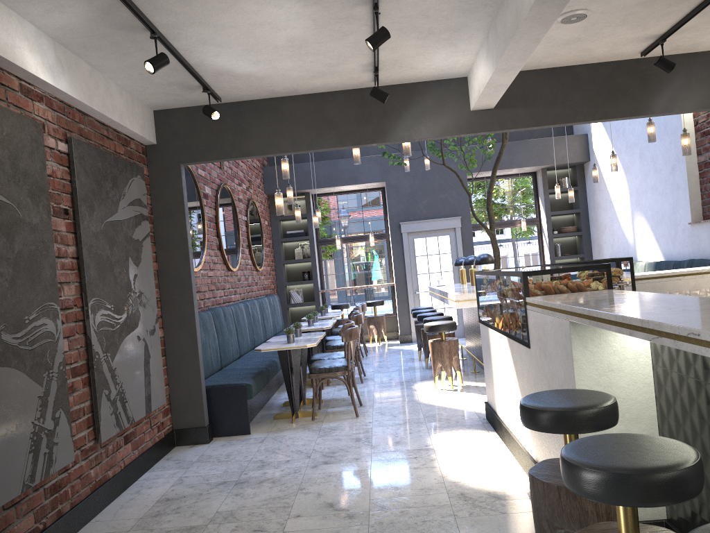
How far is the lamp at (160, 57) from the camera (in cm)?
377.9
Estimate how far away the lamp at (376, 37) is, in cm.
373.2
